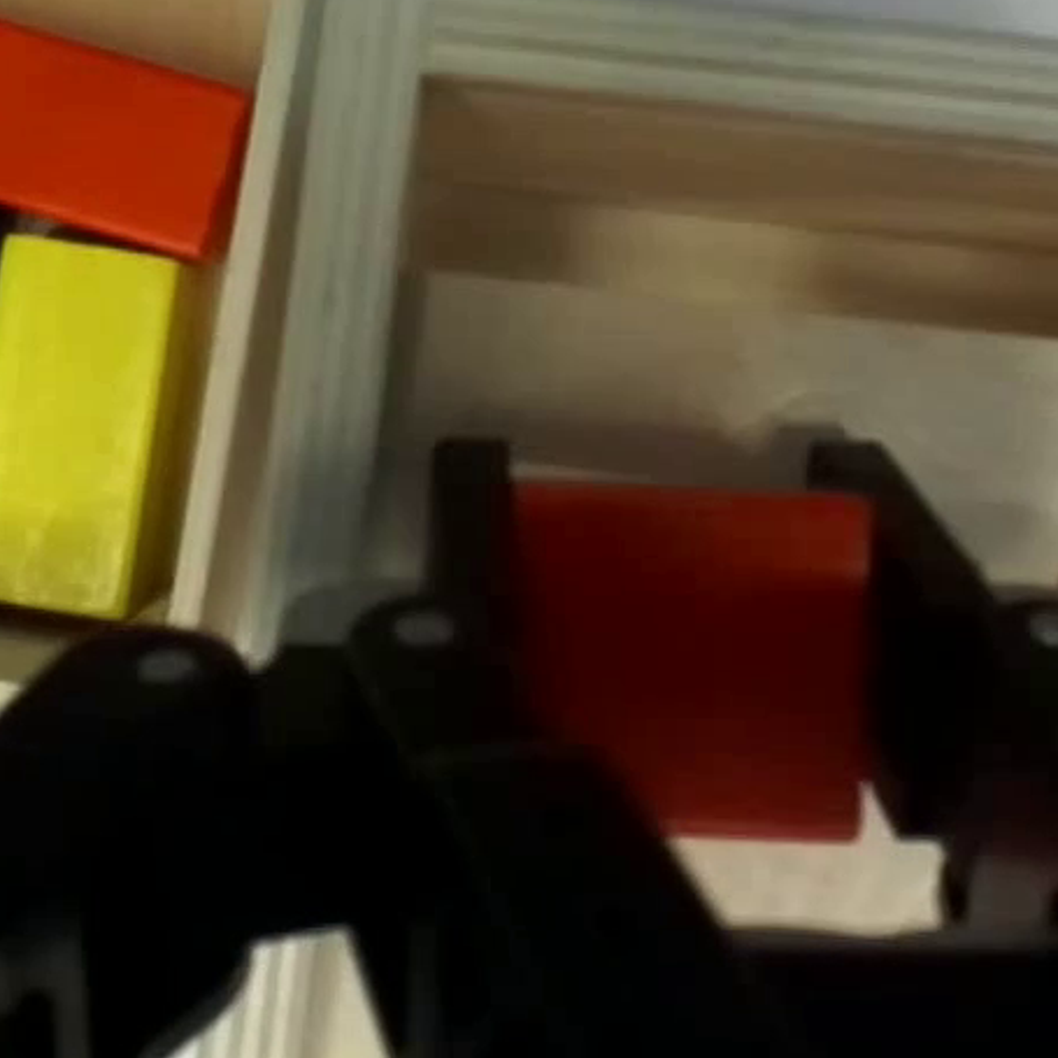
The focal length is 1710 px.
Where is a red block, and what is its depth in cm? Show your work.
Location: (59, 129)
Edges: (32, 212), (82, 45)
Apparent size = sqrt((82 - 32)**2 + (212 - 45)**2) = 174 px
Physical size ~ 2.8 cm
Distance from the camera = focal length * physical size / apparent size = 1710 * 2.8 / 174 = 27.5 cm
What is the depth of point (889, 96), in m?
0.168
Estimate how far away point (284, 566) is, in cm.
17.3
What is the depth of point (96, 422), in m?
0.277
